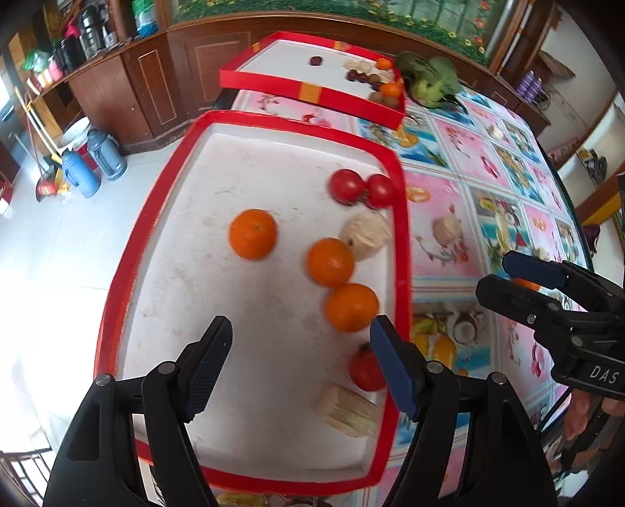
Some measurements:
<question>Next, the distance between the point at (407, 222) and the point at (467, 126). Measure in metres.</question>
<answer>About 0.344 m.</answer>
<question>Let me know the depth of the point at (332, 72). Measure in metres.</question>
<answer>Looks like 0.317 m.</answer>
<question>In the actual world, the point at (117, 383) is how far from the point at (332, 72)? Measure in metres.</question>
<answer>Around 0.458 m, point to point.</answer>
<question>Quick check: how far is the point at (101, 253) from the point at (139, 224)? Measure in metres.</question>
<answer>Around 1.202 m, point to point.</answer>
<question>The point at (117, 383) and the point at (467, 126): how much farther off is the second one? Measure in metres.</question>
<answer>0.262 m behind.</answer>
